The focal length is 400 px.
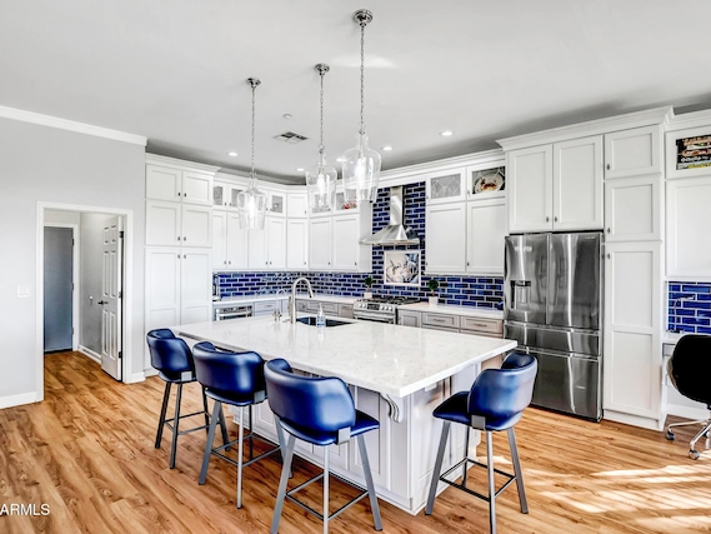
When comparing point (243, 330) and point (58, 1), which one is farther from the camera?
point (243, 330)

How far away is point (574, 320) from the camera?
12.2 feet

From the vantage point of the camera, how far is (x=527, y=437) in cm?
329

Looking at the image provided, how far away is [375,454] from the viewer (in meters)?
2.34

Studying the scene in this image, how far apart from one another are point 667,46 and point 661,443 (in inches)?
116

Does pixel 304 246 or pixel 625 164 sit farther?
pixel 304 246

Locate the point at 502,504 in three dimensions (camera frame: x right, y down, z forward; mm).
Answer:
(866, 1395, 2350)

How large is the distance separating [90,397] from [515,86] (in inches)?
200

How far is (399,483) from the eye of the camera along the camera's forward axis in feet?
7.38

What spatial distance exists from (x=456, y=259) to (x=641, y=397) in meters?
2.24

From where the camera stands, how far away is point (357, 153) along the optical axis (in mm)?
2584

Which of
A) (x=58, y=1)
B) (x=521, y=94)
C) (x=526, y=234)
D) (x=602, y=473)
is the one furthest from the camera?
(x=526, y=234)

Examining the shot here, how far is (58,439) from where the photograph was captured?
3.23 metres

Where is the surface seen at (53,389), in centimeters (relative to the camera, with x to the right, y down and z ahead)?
(-333, 135, 447)

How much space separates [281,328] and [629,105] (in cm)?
364

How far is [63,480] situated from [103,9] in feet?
9.51

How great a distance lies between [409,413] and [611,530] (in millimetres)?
1232

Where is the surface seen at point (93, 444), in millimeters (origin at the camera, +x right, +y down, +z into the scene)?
(-2040, 1380, 3145)

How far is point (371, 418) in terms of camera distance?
83.2 inches

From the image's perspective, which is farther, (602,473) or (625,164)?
(625,164)

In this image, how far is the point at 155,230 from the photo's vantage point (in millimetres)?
4926

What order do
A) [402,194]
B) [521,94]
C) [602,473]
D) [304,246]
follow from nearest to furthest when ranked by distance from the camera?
[602,473], [521,94], [402,194], [304,246]

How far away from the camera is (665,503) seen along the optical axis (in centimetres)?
237
